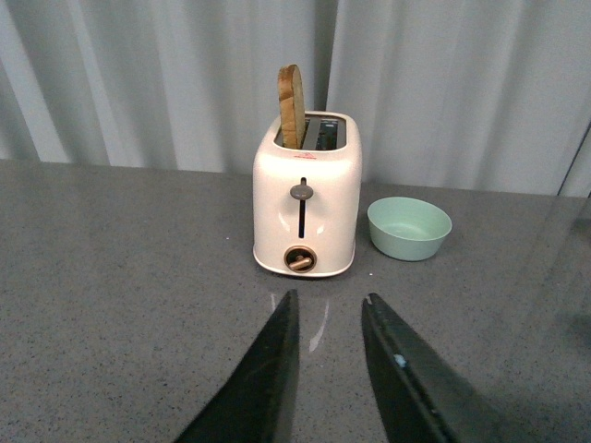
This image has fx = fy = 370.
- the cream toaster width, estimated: 120 mm
